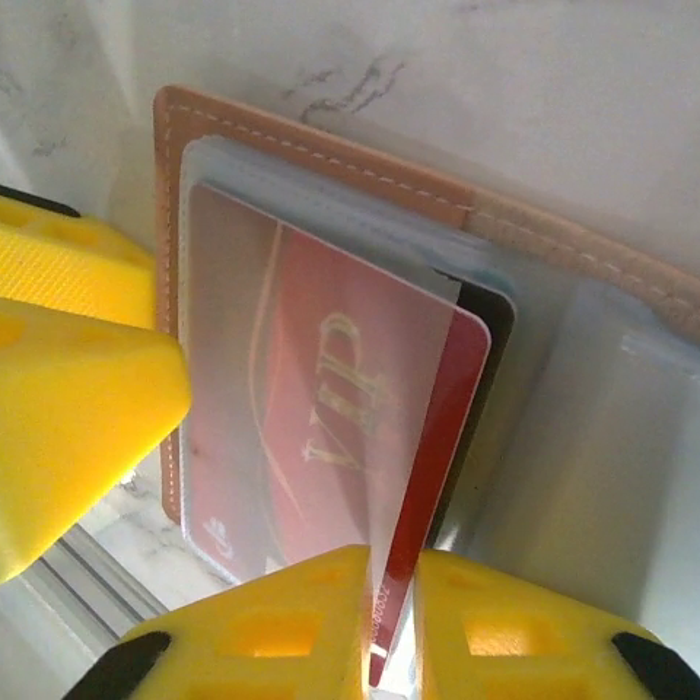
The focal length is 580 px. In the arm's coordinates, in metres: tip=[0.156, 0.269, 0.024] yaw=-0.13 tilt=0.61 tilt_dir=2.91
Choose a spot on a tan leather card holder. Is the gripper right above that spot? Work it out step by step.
Tan leather card holder: pixel (579, 255)
Going straight down, the gripper lands at: (393, 575)
Gap right in the picture ~ 0.021 m
Gap up in the picture ~ 0.053 m
Picture right, in the arm's axes = (cos(yaw), sin(yaw)) = (cos(-0.13), sin(-0.13)) = (0.992, -0.130)
Picture up, in the arm's axes = (-sin(yaw), cos(yaw)) = (0.130, 0.992)
Move = gap right * picture right + gap up * picture up = 0.021 * (0.992, -0.130) + 0.053 * (0.130, 0.992) = (0.028, 0.050) m
Goal = tip + move = (0.156, 0.269) + (0.028, 0.050) = (0.184, 0.319) m
Distance to move = sqrt(0.028**2 + 0.050**2) = 0.057 m
Lined up (within 0.02 m)? 0.057 >= 0.02, so no
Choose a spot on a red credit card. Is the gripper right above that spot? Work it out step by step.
Red credit card: pixel (317, 423)
Going straight down, the gripper lands at: (393, 575)
Gap right in the picture ~ -0.014 m
Gap up in the picture ~ 0.024 m
Picture right, in the arm's axes = (cos(yaw), sin(yaw)) = (cos(-0.13), sin(-0.13)) = (0.992, -0.130)
Picture up, in the arm's axes = (-sin(yaw), cos(yaw)) = (0.130, 0.992)
Move = gap right * picture right + gap up * picture up = -0.014 * (0.992, -0.130) + 0.024 * (0.130, 0.992) = (-0.011, 0.026) m
Goal = tip + move = (0.156, 0.269) + (-0.011, 0.026) = (0.145, 0.295) m
Distance to move = sqrt((-0.011)**2 + 0.026**2) = 0.028 m
Lined up (within 0.02 m)? 0.028 >= 0.02, so no
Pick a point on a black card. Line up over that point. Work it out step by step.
Black card: pixel (498, 328)
Going straight down, the gripper lands at: (393, 575)
Gap right in the picture ~ 0.015 m
Gap up in the picture ~ 0.045 m
Picture right, in the arm's axes = (cos(yaw), sin(yaw)) = (cos(-0.13), sin(-0.13)) = (0.992, -0.130)
Picture up, in the arm's axes = (-sin(yaw), cos(yaw)) = (0.130, 0.992)
Move = gap right * picture right + gap up * picture up = 0.015 * (0.992, -0.130) + 0.045 * (0.130, 0.992) = (0.021, 0.043) m
Goal = tip + move = (0.156, 0.269) + (0.021, 0.043) = (0.177, 0.312) m
Distance to move = sqrt(0.021**2 + 0.043**2) = 0.048 m
Already lined up (within 0.02 m)? 0.048 >= 0.02, so no
